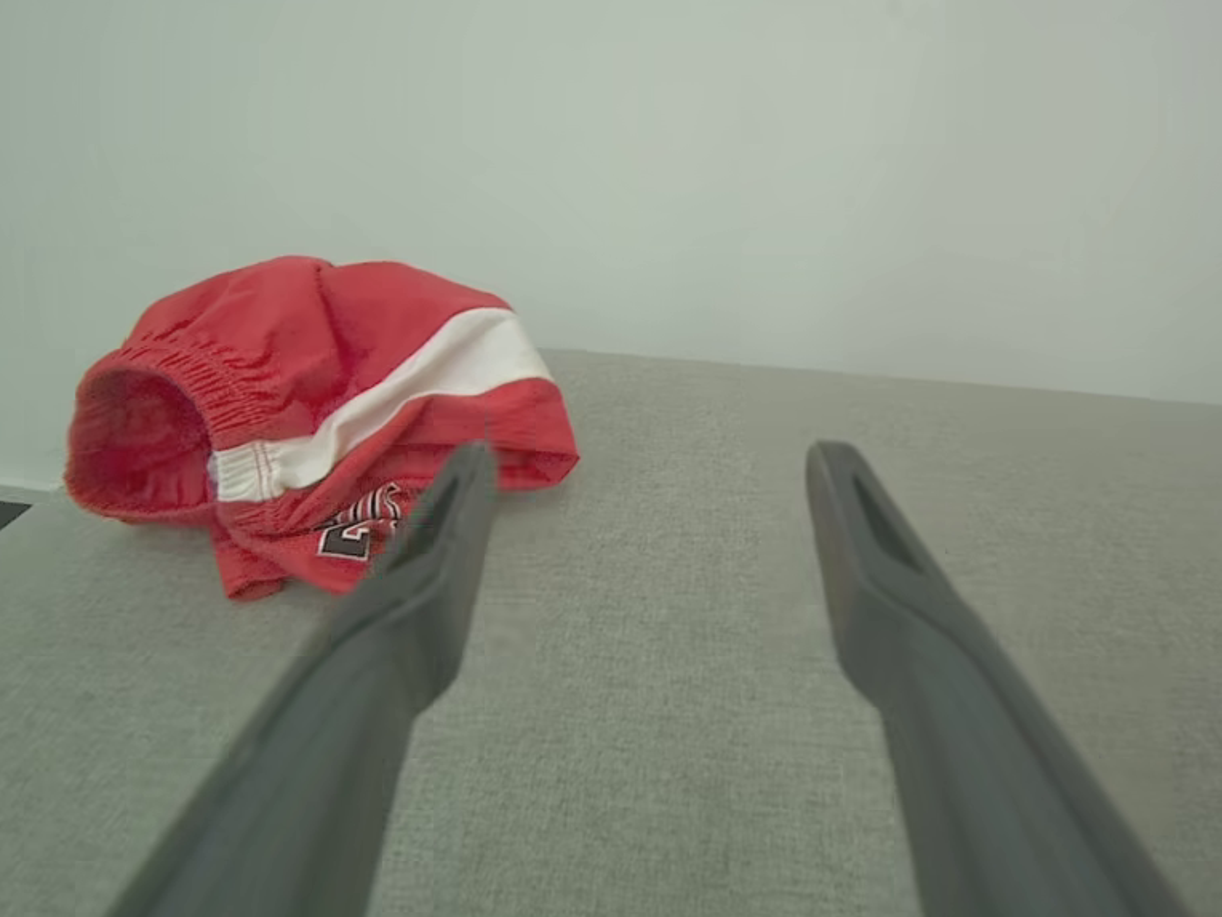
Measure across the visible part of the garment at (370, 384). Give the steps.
Physical size ≈ 17.0 cm
Edges: (113, 516), (512, 312)
Apparent size = √((512 - 113)² + (516 - 312)²) = 448 px
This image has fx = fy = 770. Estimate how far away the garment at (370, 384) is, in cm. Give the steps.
Distance = focal length · physical size / apparent size = 770 · 17.0 / 448 = 29.2 cm
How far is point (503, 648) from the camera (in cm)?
26.5
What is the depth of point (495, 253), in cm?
65.5
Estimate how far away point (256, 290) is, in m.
0.285
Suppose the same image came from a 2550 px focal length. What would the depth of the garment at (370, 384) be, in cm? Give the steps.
Distance = focal length · physical size / apparent size = 2550 · 17.0 / 448 = 96.8 cm
